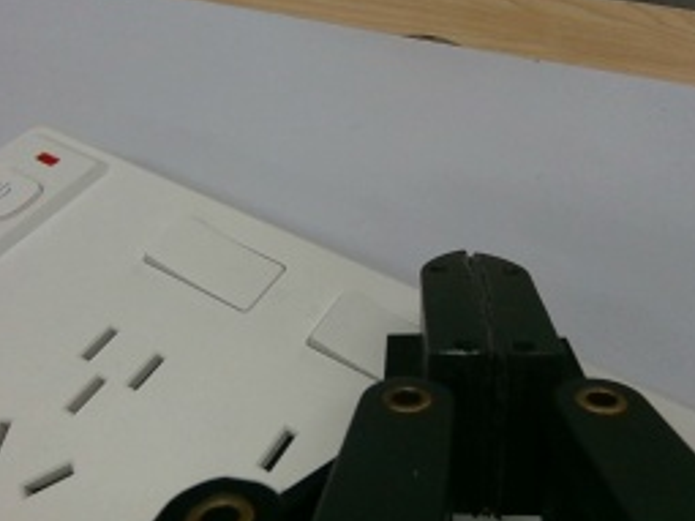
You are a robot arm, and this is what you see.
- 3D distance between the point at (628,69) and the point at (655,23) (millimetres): 42
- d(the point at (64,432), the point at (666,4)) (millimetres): 1743
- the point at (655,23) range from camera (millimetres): 260
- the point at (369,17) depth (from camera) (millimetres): 284
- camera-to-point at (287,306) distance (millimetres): 121
